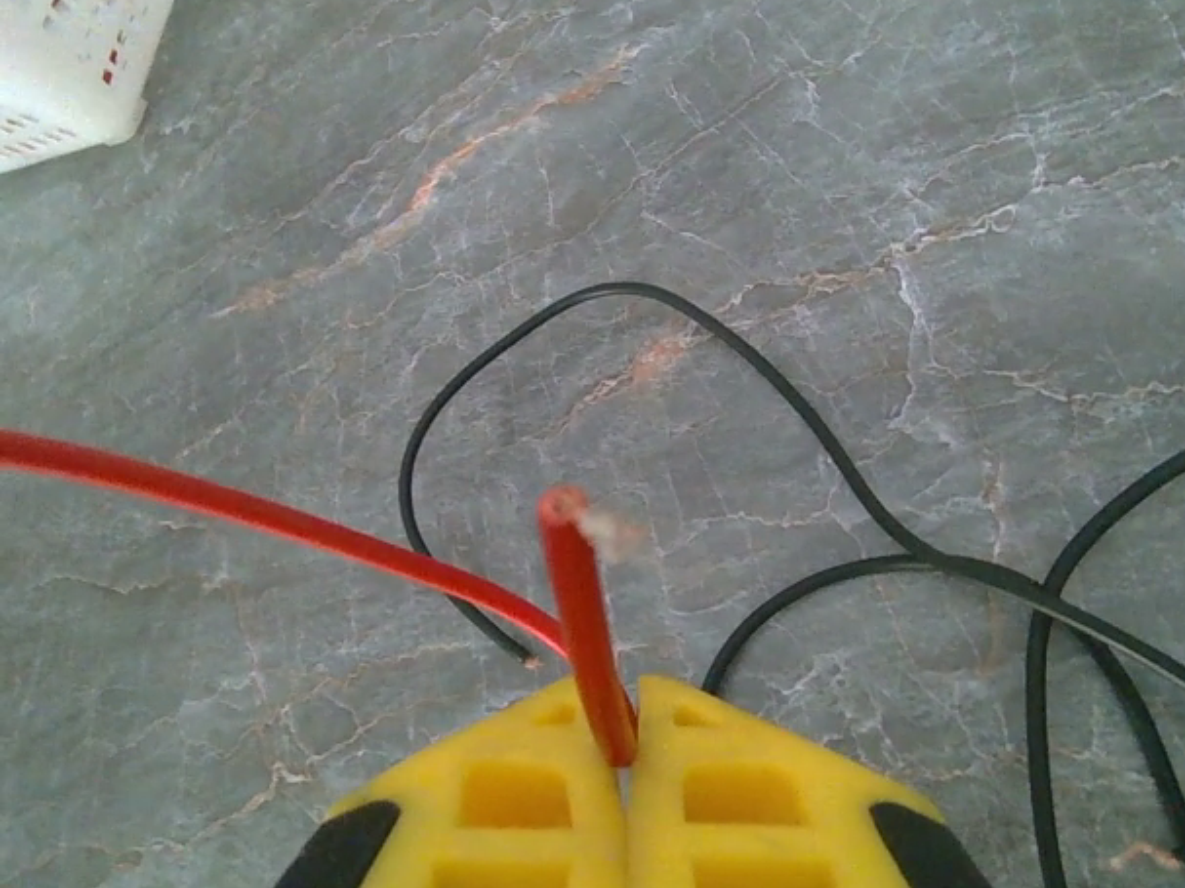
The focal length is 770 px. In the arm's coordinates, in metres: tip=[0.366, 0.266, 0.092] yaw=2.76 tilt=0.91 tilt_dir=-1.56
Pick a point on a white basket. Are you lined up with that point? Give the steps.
White basket: at (81, 30)
Where the gripper would land if it went straight down: (794, 722)
Offset right in the picture ~ -0.267 m
Offset up in the picture ~ 0.271 m
Picture right, in the arm's axes = (cos(yaw), sin(yaw)) = (cos(2.76), sin(2.76)) = (-0.928, 0.372)
Picture up, in the arm's axes = (-sin(yaw), cos(yaw)) = (-0.372, -0.928)
Move = offset right * picture right + offset up * picture up = -0.267 * (-0.928, 0.372) + 0.271 * (-0.372, -0.928) = (0.147, -0.351) m
New position = tip + move = (0.366, 0.266) + (0.147, -0.351) = (0.513, -0.085) m
Distance to move = sqrt(0.147**2 + (-0.351)**2) = 0.381 m
Lined up (within 0.02 m)? 0.381 >= 0.02, so no
